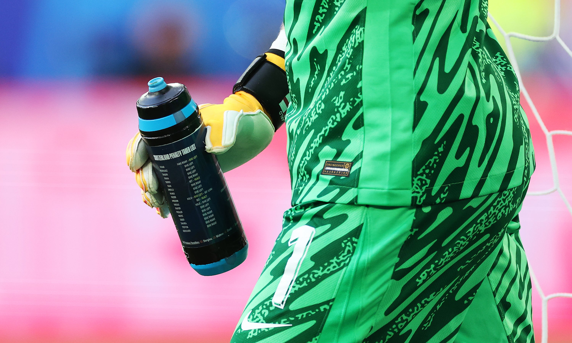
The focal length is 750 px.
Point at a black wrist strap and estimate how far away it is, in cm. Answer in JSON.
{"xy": [266, 87], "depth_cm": 111.3}
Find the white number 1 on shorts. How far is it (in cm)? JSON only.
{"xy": [293, 263], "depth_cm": 84.5}
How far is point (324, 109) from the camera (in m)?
0.851
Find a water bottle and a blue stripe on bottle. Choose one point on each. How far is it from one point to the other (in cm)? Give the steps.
Water bottle: at (191, 179), depth ≈ 100.5 cm
Blue stripe on bottle: at (167, 119), depth ≈ 99.5 cm
Difference across the image ≈ 8.5 cm
Depth difference = 100.5 − 99.5 = 1.0 cm
Straight-line distance = √(difference across the image² + depth difference²) = √(8.5² + 1.0²) = 8.6 cm
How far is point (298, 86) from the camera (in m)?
0.892
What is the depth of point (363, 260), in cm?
82.7
